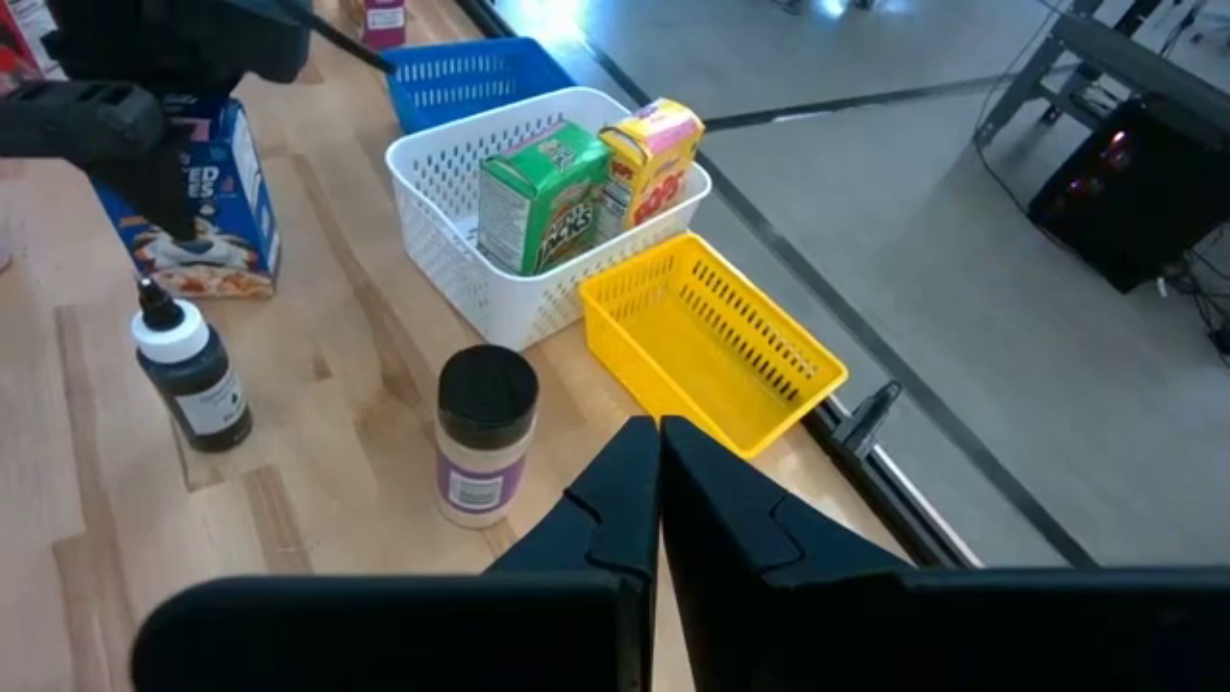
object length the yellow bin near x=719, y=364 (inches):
6.3
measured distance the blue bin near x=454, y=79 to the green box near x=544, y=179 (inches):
11.3
